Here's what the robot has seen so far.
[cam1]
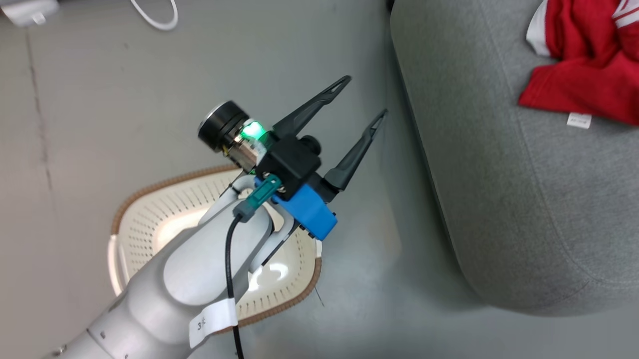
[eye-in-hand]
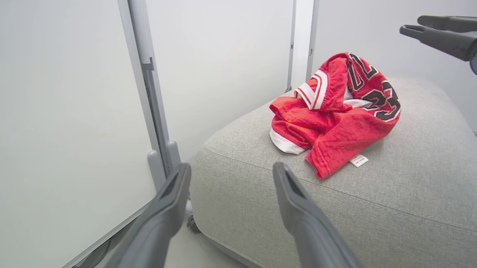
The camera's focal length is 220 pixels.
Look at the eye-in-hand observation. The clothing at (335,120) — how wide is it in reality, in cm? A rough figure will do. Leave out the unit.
21

